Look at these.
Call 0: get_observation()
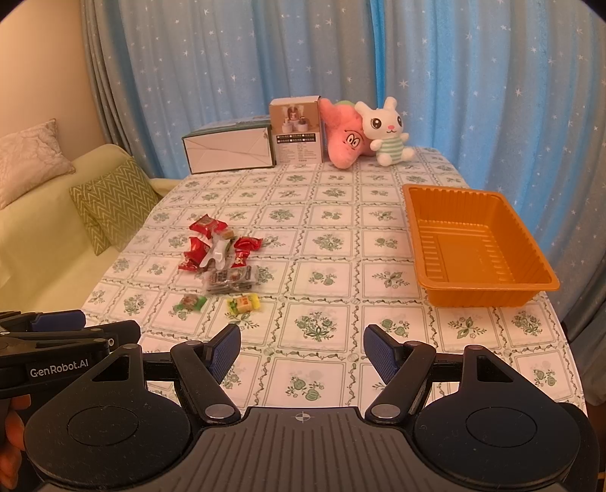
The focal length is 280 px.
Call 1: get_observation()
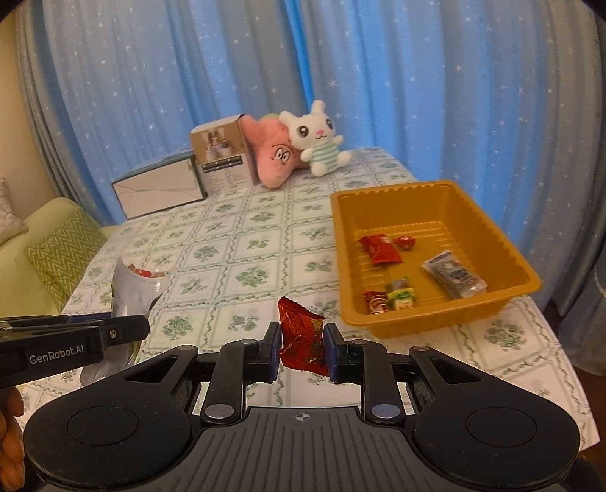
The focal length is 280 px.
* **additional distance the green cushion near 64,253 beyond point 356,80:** 283 millimetres
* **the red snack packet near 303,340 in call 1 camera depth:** 135 millimetres
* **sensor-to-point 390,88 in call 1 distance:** 732 millimetres
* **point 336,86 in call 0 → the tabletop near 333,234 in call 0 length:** 649 millimetres
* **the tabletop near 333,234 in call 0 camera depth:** 498 millimetres
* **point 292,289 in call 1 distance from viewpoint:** 381 millimetres
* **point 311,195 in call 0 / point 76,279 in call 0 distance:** 1156 millimetres
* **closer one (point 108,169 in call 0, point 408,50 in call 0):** Point 408,50 in call 0
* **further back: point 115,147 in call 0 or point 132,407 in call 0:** Point 115,147 in call 0
